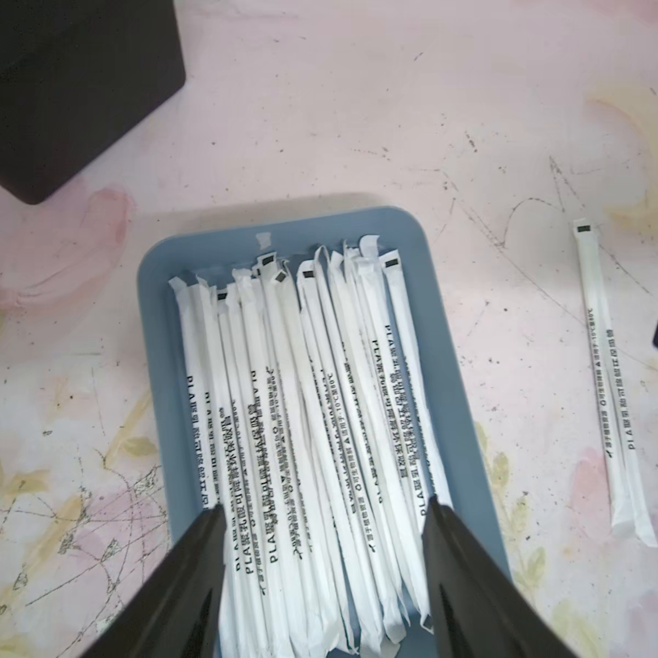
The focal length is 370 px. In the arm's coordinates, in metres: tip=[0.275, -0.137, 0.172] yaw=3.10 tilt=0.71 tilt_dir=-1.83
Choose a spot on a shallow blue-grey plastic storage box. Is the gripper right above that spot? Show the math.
Shallow blue-grey plastic storage box: at (185, 254)
Spot straight below the gripper: (287, 459)
Offset right in the image ≈ -0.067 m
Offset up in the image ≈ 0.117 m
Image right, in the arm's axes = (cos(yaw), sin(yaw)) = (cos(3.10), sin(3.10)) = (-0.999, 0.042)
Image up, in the arm's axes = (-sin(yaw), cos(yaw)) = (-0.042, -0.999)
Move = offset right × image right + offset up × image up = -0.067 × (-0.999, 0.042) + 0.117 × (-0.042, -0.999) = (0.062, -0.120) m
Target = tip + move = (0.275, -0.137) + (0.062, -0.120) = (0.337, -0.257) m
Distance to move = √(0.062² + (-0.120)²) = 0.135 m
Lined up (within 0.02 m)? 0.135 ≥ 0.02, so no
